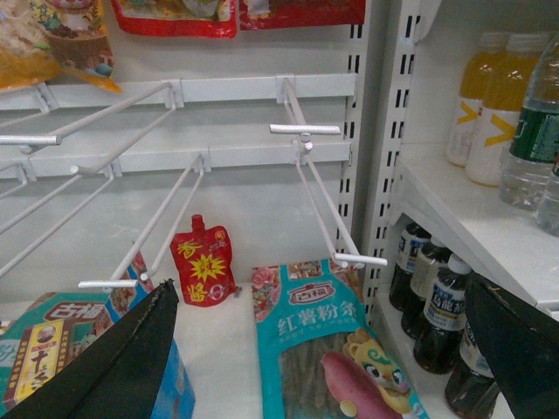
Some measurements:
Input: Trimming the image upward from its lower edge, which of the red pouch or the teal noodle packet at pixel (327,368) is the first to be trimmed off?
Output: the teal noodle packet
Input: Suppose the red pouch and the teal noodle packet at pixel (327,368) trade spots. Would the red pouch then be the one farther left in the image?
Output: no
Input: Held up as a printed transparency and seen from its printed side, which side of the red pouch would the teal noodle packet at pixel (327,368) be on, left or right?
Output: right
